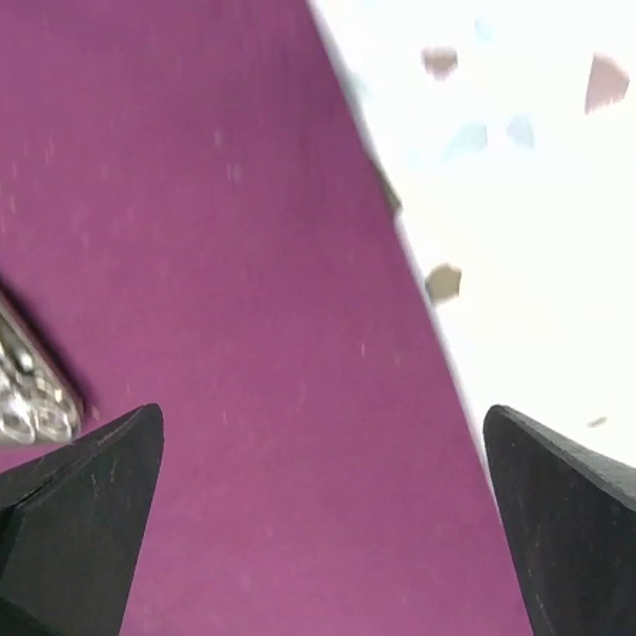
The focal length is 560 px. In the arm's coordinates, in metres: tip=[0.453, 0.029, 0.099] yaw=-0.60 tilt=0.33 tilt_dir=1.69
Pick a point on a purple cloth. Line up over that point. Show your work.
Purple cloth: at (150, 163)
Going straight down, the gripper lands at: (375, 266)
Gap right in the picture ≈ -0.088 m
Gap up in the picture ≈ 0.035 m
Picture right, in the arm's axes = (cos(yaw), sin(yaw)) = (cos(-0.60), sin(-0.60)) = (0.825, -0.565)
Picture up, in the arm's axes = (-sin(yaw), cos(yaw)) = (0.565, 0.825)
Move = gap right × picture right + gap up × picture up = -0.088 × (0.825, -0.565) + 0.035 × (0.565, 0.825) = (-0.053, 0.079) m
Goal = tip + move = (0.453, 0.029) + (-0.053, 0.079) = (0.400, 0.108) m
Distance to move = √((-0.053)² + 0.079²) = 0.095 m
Lined up before moving (within 0.02 m)? 0.095 ≥ 0.02, so no
